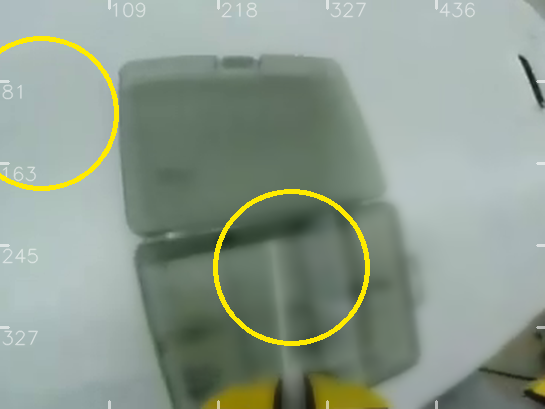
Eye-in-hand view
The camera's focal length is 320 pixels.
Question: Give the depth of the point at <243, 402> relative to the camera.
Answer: Around 3.3 in.

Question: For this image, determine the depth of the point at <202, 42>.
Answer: Estimated at 9.2 in.

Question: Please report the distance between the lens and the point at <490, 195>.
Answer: It's 12.3 in away.

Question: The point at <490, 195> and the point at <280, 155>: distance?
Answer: Somewhere around 10.7 in.

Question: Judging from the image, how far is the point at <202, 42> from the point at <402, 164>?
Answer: About 7.9 in, straight-line.

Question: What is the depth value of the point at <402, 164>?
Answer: Looks like 10.7 in.

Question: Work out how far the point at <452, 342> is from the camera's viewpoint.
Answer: 10.1 in or so.

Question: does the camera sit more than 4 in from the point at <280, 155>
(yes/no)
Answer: yes

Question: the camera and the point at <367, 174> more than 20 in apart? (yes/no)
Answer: no

